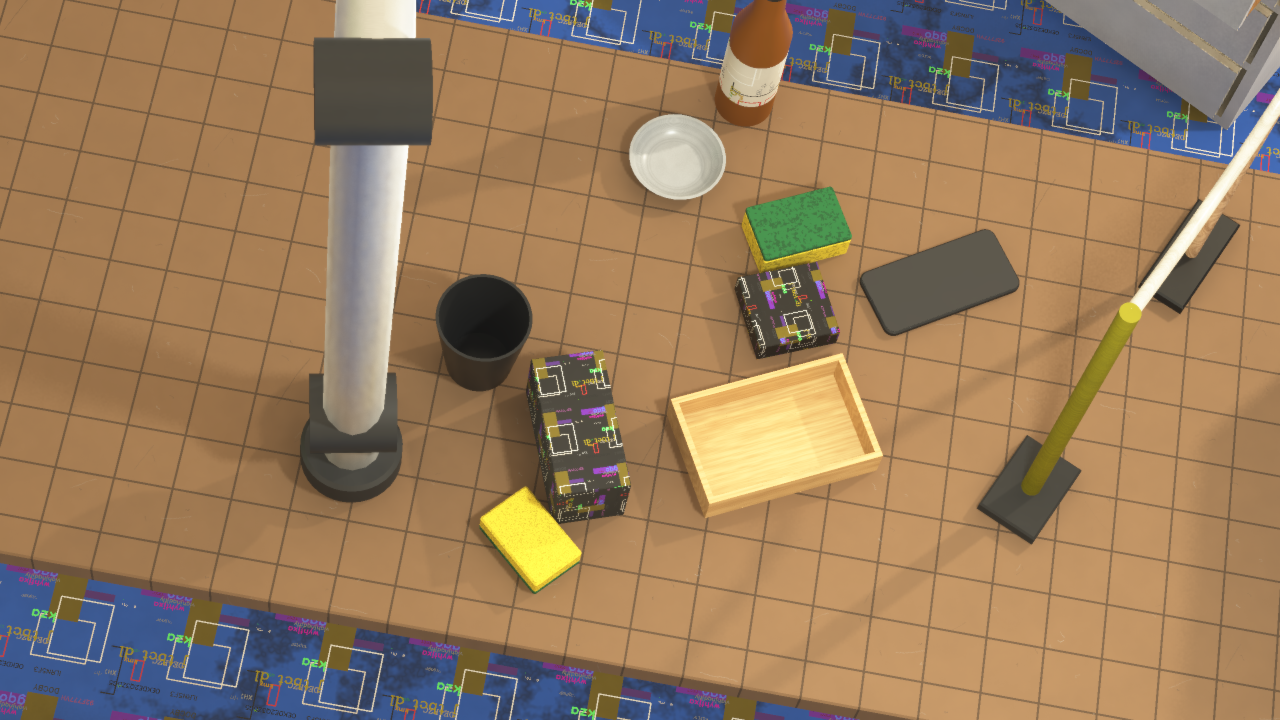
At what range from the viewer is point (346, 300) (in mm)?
2373

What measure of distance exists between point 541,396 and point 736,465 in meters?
0.21

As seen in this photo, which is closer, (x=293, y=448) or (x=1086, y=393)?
(x=1086, y=393)

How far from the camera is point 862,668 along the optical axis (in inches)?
110.17

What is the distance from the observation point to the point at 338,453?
276.4 centimetres

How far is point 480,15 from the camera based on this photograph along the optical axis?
160.68 inches

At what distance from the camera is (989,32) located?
4.16 metres

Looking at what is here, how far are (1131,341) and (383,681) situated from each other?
1136 millimetres

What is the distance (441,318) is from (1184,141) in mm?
1617

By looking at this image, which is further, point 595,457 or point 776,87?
point 776,87

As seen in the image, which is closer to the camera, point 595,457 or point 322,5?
point 595,457

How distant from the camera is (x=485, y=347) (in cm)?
289.5

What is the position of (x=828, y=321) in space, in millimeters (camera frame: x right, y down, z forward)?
(184, -38, 2920)

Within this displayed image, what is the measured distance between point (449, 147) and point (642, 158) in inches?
7.63

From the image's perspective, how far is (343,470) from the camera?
9.159ft

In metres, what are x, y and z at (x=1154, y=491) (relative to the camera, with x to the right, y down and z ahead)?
(0.501, 0.128, 2.908)

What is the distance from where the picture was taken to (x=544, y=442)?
9.199 ft
